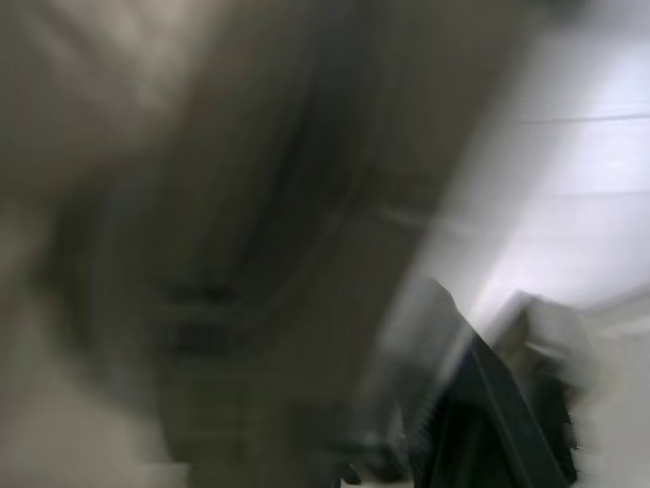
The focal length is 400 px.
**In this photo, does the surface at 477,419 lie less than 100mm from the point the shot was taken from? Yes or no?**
yes

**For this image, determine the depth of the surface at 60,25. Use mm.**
89

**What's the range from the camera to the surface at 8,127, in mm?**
98

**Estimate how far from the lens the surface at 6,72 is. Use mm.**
86

